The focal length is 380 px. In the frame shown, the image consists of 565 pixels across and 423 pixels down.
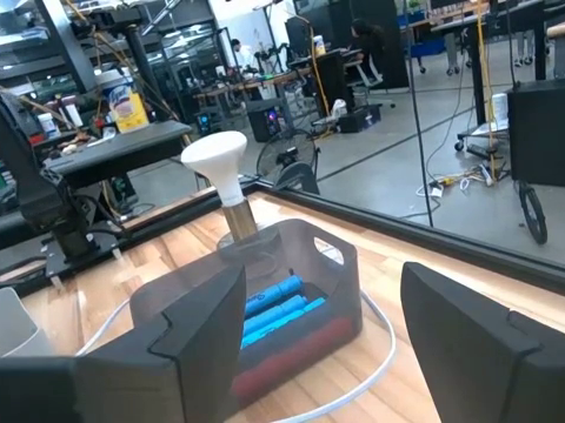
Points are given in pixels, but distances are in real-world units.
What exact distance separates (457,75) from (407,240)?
4.714 metres

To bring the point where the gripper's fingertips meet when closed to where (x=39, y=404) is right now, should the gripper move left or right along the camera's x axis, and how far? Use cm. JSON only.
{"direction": "left", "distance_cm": 3.6}

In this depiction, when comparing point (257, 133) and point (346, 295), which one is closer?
point (346, 295)

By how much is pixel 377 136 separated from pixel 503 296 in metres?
3.844

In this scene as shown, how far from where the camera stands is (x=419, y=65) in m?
5.143

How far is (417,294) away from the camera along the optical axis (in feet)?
0.306

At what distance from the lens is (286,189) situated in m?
0.764

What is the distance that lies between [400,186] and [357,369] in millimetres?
2567

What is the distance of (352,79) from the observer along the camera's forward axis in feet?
14.258

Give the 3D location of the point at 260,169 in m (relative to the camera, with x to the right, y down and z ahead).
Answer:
(-0.175, -0.339, 3.110)

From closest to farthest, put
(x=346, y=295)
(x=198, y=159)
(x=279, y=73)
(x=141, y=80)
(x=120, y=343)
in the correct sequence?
(x=120, y=343) → (x=346, y=295) → (x=198, y=159) → (x=141, y=80) → (x=279, y=73)

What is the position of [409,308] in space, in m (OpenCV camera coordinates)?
(0.033, 0.025, 0.098)

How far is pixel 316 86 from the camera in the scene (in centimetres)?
439.4

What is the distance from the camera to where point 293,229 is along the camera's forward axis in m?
0.435

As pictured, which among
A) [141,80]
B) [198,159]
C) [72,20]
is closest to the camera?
[198,159]

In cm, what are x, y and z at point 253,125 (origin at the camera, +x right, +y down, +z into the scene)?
(-33.8, -102.3, 452.4)

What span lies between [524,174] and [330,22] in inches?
112.26

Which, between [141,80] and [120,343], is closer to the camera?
[120,343]

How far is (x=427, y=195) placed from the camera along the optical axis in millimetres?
2427

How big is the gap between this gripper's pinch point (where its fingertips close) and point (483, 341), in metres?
0.047

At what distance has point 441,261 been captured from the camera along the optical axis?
1.400ft

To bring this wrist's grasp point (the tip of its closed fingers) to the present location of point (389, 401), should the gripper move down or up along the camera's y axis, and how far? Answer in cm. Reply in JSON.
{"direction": "down", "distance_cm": 12.5}

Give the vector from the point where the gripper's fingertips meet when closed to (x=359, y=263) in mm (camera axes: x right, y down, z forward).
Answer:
(83, 46, 362)

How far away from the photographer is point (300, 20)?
4.206 meters

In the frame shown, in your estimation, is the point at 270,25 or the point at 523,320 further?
the point at 270,25

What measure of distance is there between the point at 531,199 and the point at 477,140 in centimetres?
117.7

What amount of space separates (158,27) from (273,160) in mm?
2485
